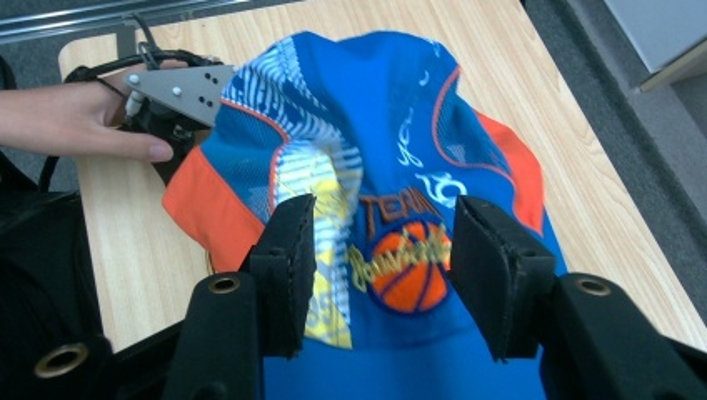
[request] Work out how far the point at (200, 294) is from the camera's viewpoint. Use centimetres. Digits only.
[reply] 6.5
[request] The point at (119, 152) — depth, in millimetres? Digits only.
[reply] 288
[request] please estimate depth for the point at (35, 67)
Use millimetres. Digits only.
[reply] 1078
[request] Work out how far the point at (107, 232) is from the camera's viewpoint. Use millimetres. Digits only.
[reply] 355
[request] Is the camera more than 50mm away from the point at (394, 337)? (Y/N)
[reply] Y.
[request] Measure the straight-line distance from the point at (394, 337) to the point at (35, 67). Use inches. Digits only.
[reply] 56.1
